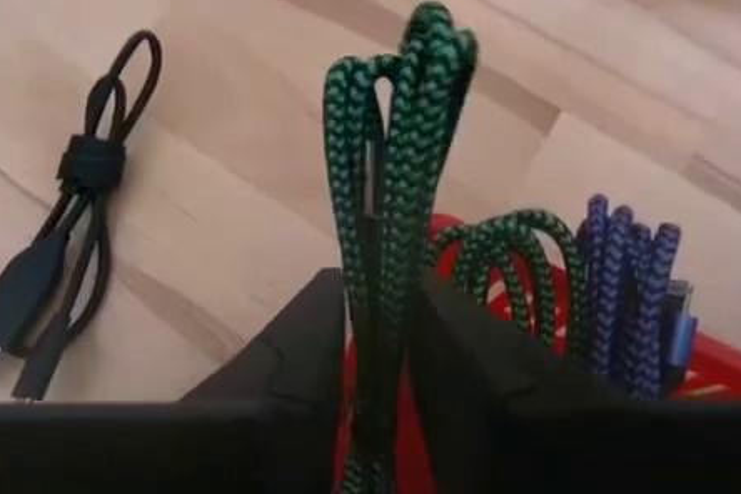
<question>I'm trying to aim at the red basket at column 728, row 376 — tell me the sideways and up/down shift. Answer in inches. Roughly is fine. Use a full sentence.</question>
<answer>The gripper is lined up with the red basket once it moves 3 in to the right and 1 in down.</answer>
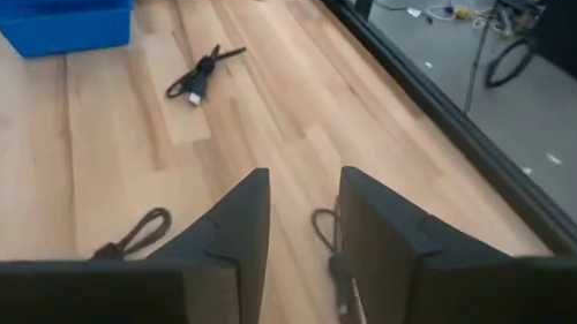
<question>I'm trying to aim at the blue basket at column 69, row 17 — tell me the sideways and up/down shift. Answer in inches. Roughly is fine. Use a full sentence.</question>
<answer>The gripper is lined up with the blue basket once it moves 10 in to the left and 1 in up.</answer>
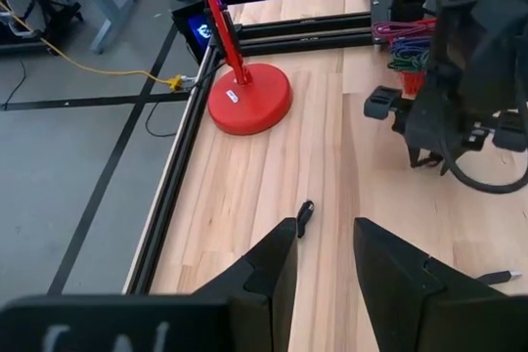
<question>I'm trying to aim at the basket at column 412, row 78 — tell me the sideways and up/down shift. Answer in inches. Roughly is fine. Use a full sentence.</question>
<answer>The gripper is lined up with the basket once it moves 6 in to the right and 1 in up.</answer>
